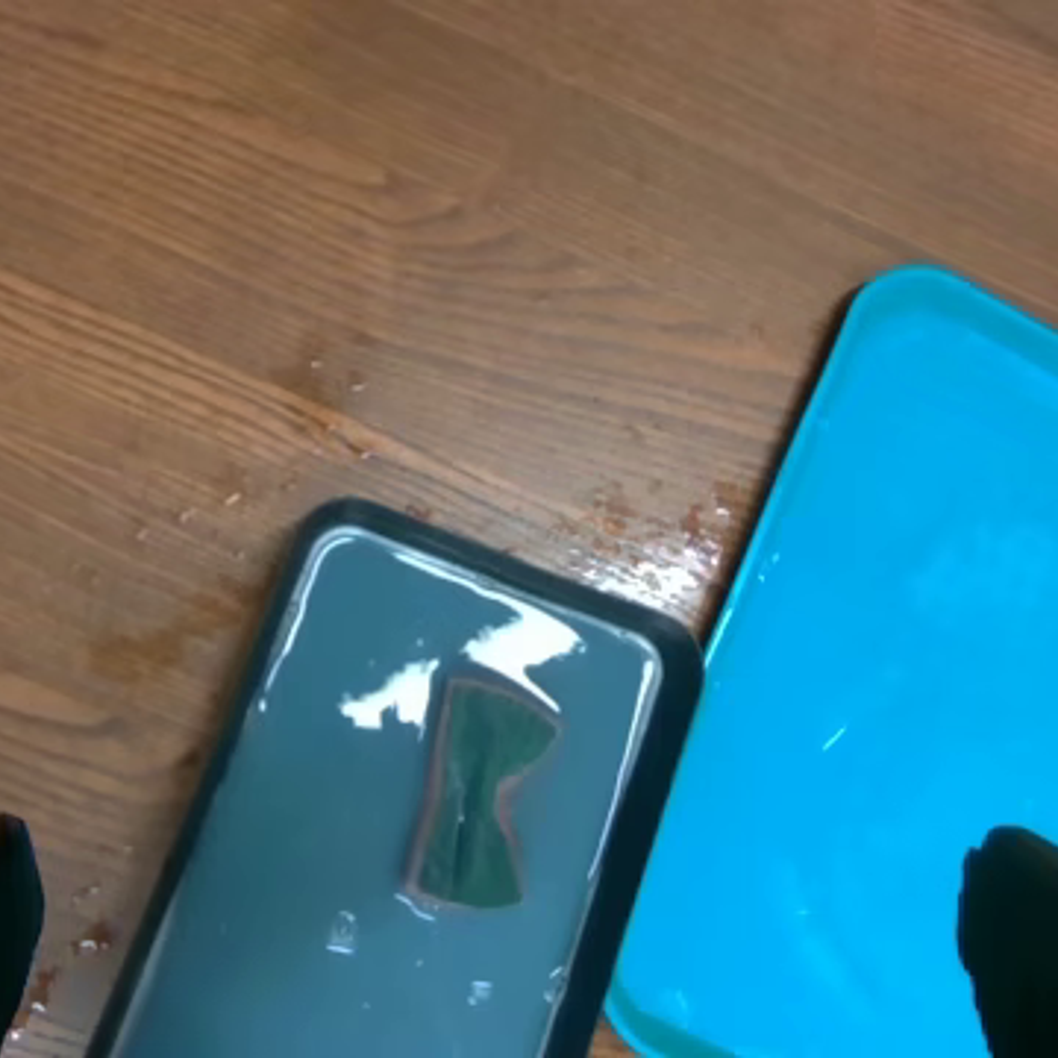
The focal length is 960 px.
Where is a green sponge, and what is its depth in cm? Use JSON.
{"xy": [495, 724], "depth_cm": 42.7}
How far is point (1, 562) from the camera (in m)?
0.406
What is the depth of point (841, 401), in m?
0.486
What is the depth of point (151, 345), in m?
0.431
